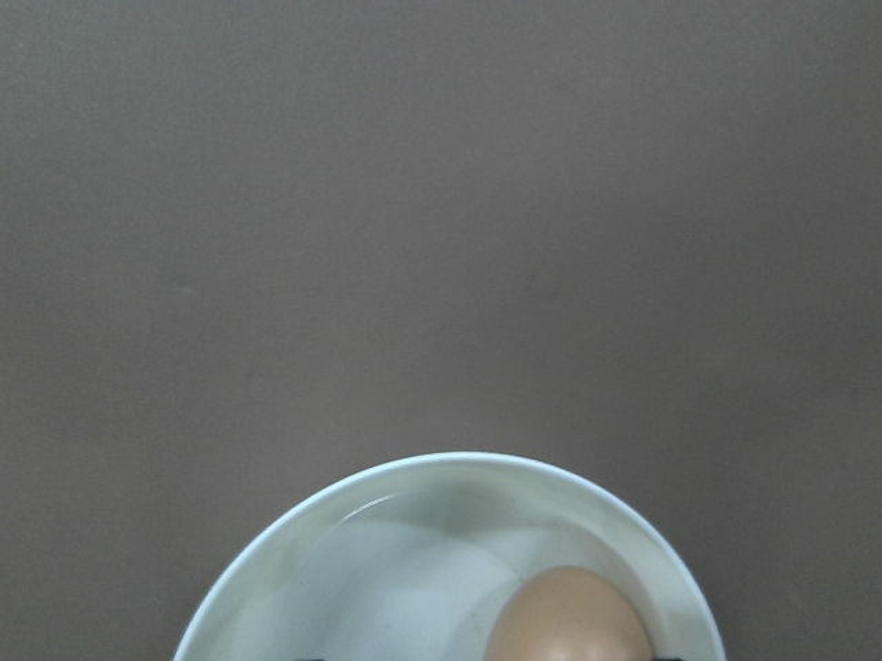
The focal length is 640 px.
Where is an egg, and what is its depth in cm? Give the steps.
Pixel: (568, 613)
Edges: (500, 613), (636, 613)
Span in the image = 636 − 500 = 136 px
Physical span ≈ 3.3 cm
Depth = focal length × physical span ÷ span in the image = 640 × 3.3 ÷ 136 = 15.5 cm
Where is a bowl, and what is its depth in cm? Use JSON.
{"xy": [396, 565], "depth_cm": 16.7}
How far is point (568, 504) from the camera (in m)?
0.160
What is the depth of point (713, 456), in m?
0.184
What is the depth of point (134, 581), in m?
0.163
